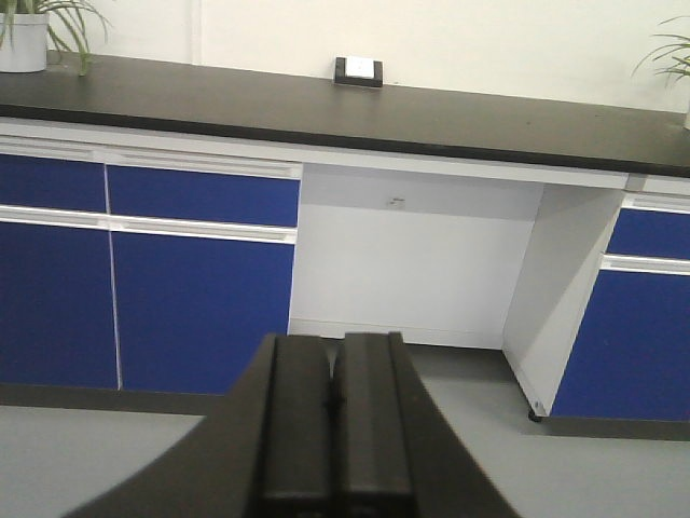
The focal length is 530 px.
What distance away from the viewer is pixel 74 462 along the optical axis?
1.203m

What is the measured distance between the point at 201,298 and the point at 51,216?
35.1 cm

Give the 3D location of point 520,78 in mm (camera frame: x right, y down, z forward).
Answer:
(602, -501, 1723)

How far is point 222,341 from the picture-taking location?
49.27 inches

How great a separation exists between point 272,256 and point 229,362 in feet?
0.993

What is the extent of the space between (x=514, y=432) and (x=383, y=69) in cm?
112.7

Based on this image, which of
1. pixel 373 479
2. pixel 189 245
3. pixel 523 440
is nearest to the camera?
pixel 373 479

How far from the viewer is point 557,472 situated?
1316mm

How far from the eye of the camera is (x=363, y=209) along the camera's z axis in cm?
150.7

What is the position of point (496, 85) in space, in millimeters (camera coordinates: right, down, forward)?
(528, -479, 1729)

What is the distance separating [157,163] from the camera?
107.4cm

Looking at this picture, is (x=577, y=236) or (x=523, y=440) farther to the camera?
(x=523, y=440)

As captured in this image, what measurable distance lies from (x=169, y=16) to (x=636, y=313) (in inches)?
58.74

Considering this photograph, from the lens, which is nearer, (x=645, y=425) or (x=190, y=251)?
(x=190, y=251)

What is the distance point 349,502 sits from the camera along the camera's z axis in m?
0.070

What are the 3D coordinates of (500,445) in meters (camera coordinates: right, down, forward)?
(0.432, 0.543, 1.380)

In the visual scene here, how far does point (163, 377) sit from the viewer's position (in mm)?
1289

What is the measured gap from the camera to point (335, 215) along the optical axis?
1510mm

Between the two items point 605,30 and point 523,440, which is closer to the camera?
point 523,440

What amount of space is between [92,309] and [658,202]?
125.9 centimetres

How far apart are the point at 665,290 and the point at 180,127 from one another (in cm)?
112.7

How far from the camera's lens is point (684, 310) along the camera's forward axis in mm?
1257

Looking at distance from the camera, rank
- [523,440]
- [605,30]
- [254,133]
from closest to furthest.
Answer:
[254,133], [523,440], [605,30]
